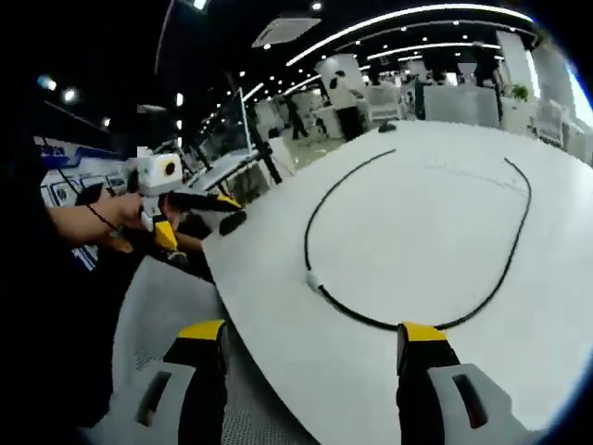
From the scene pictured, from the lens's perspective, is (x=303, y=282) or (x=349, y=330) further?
(x=303, y=282)

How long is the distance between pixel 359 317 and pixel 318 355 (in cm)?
6.4

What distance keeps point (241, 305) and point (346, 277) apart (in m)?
0.150

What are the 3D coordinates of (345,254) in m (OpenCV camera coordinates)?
(0.057, 0.035, 0.278)

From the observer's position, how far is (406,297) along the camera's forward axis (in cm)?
20.5

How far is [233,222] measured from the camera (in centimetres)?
39.9

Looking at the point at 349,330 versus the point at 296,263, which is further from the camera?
the point at 296,263

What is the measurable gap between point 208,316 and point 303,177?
0.378 metres

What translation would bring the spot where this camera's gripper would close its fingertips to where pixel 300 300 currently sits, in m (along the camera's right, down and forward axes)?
(-0.010, 0.028, 0.114)

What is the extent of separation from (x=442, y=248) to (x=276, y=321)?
0.252 meters

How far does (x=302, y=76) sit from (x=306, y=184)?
15.647 feet

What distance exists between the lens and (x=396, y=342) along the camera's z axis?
170 mm

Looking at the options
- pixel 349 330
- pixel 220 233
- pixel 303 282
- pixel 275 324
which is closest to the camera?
pixel 349 330

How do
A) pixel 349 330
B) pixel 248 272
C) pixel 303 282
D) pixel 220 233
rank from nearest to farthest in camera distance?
pixel 349 330 < pixel 303 282 < pixel 248 272 < pixel 220 233

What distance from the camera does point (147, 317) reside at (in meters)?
0.168

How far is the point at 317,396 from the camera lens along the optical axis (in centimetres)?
14.7

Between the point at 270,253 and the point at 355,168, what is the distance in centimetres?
29.7

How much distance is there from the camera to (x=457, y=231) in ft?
0.814

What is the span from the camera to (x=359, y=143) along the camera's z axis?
58.9cm

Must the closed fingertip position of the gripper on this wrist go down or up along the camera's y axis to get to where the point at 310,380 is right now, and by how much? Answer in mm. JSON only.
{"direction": "down", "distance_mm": 95}

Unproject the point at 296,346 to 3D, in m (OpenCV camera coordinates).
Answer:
(-0.011, 0.132, 0.195)

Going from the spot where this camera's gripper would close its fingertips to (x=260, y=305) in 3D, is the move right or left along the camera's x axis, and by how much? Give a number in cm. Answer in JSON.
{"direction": "left", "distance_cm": 6.4}

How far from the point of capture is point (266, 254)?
316 mm

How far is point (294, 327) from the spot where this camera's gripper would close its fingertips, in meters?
0.105

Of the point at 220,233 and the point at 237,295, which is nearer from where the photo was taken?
the point at 237,295

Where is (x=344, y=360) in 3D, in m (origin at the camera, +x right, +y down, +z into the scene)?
(0.041, 0.137, 0.171)

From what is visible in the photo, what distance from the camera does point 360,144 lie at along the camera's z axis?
0.582 meters
